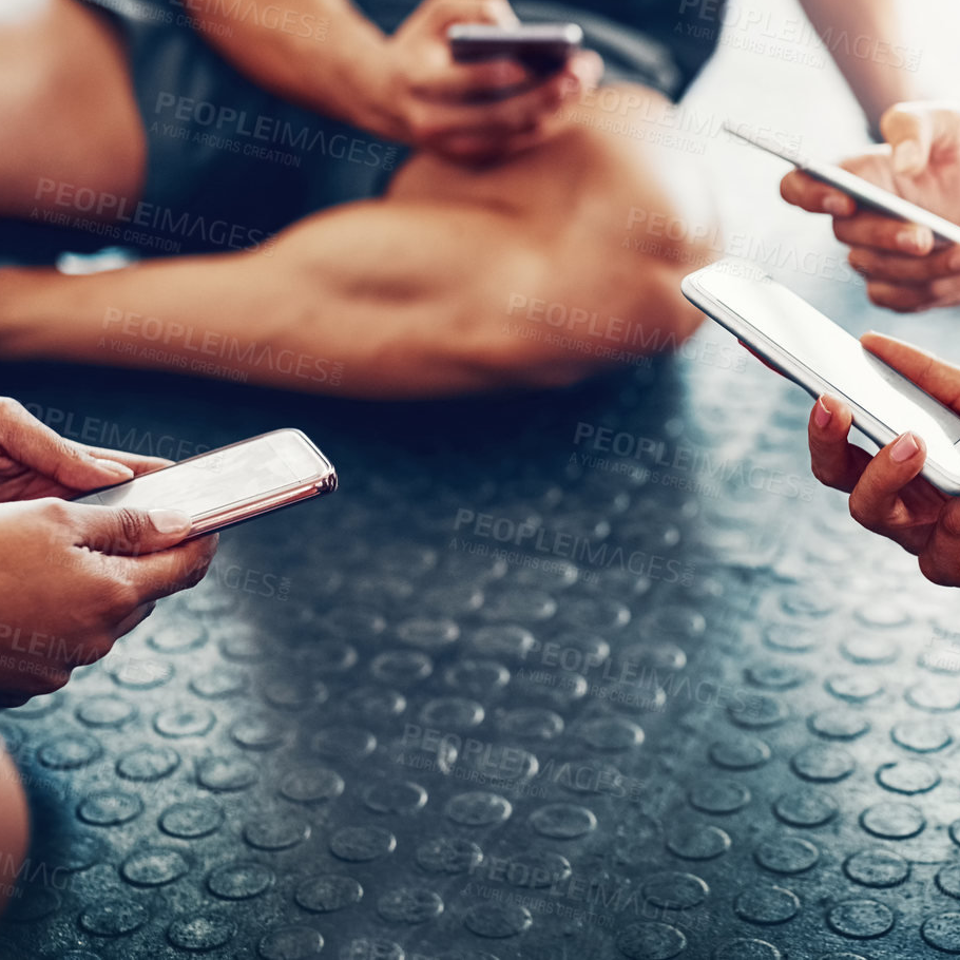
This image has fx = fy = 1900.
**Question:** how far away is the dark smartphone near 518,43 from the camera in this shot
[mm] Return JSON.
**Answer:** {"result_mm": 944}

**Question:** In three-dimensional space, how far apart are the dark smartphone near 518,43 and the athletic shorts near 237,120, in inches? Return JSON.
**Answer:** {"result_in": 8.3}

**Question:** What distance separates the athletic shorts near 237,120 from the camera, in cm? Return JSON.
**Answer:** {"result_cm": 107.2}

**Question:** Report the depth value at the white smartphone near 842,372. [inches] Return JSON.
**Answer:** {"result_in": 30.7}

